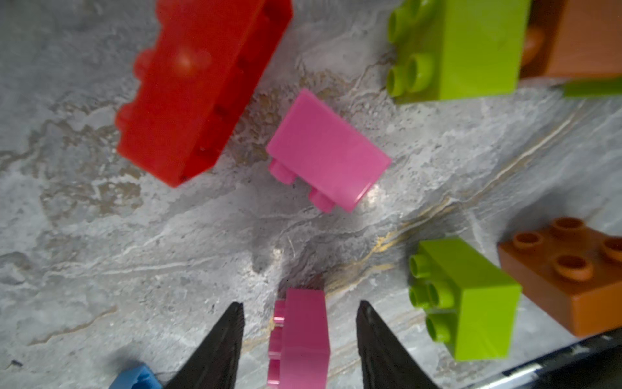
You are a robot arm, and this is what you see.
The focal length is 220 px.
To slide the lime green lego brick at x=467, y=295 toward the pink studded plastic cube at x=318, y=150, which way should I push it, right or left, from the camera's view?
left
If a sheet slid horizontally across the camera's lens and covered the pink studded plastic cube at x=318, y=150 before the lime green lego brick at x=467, y=295, which side did it come in from, left or right?
left
